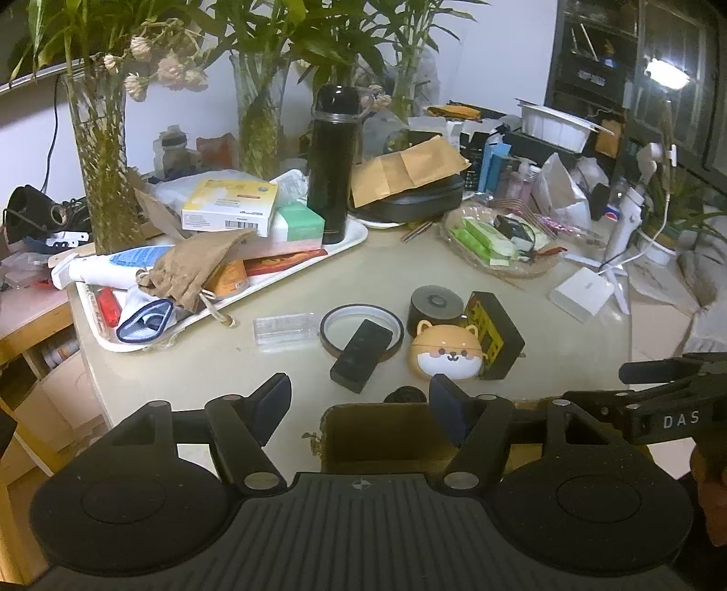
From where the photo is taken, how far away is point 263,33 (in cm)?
36.5

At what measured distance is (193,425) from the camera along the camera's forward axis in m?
0.09

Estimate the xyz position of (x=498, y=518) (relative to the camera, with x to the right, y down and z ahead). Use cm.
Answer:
(2.4, 3.8, 4.7)

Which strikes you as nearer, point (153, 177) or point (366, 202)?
point (366, 202)

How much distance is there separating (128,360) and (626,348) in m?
0.65

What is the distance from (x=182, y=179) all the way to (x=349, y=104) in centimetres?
27.7

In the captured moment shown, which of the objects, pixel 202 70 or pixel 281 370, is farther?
pixel 281 370

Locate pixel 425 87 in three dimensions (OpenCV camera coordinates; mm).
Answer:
(297, -982, 1294)

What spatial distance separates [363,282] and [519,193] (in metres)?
0.52

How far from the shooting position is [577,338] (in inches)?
15.63

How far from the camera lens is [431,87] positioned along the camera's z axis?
131.5cm

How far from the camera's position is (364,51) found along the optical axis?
58.4 cm

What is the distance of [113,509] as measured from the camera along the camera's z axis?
41 millimetres

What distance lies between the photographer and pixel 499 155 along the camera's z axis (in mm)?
718

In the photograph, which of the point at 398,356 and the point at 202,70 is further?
the point at 398,356

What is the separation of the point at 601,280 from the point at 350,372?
0.50 metres

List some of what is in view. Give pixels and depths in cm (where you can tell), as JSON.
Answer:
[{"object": "black round tin", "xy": [435, 304], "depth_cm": 35.4}, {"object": "black flat box", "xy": [361, 348], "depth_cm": 31.1}, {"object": "shiba-dog earbud case", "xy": [447, 352], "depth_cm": 29.1}, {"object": "black power adapter", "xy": [494, 333], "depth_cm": 30.6}, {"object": "black thermos", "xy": [330, 163], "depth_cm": 44.7}, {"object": "clear plastic case", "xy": [285, 329]}]

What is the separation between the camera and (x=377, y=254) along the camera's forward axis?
0.51 m
